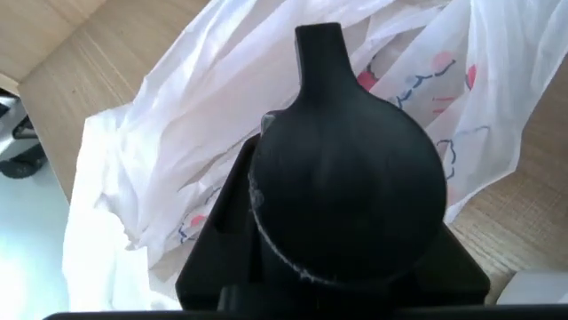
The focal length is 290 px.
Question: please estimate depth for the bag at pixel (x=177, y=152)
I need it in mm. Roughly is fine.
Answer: 244 millimetres.

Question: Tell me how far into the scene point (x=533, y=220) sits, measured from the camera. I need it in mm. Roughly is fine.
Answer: 180 millimetres.

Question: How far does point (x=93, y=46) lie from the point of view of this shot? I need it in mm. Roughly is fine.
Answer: 407 millimetres.

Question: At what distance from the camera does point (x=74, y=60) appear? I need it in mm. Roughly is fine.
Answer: 410 millimetres.

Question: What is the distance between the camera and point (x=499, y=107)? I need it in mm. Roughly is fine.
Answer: 162 millimetres.

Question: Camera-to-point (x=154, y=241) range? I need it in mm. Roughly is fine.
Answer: 230 millimetres.

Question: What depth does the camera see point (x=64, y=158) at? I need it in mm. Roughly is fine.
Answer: 335 millimetres.

